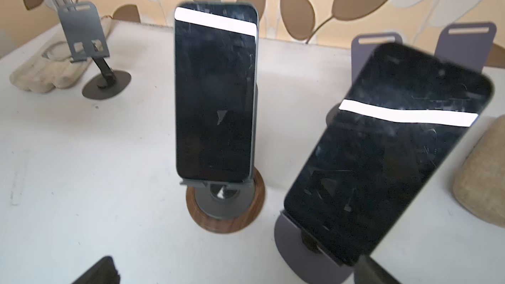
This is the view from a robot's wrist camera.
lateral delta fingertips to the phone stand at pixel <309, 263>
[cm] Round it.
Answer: Approximately 7 cm right.
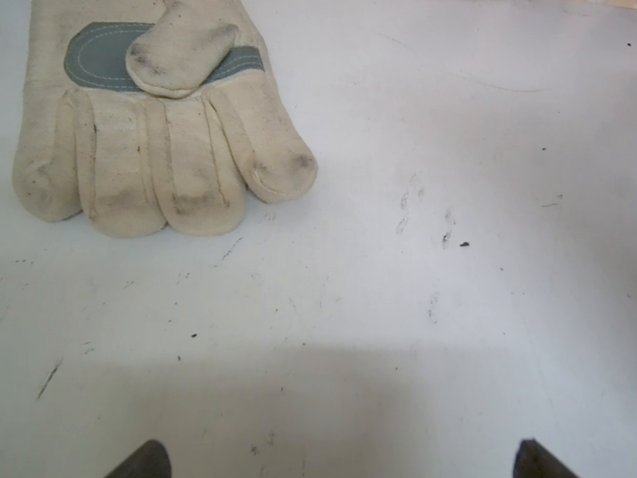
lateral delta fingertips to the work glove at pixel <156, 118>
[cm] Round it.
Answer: Approximately 10 cm left.
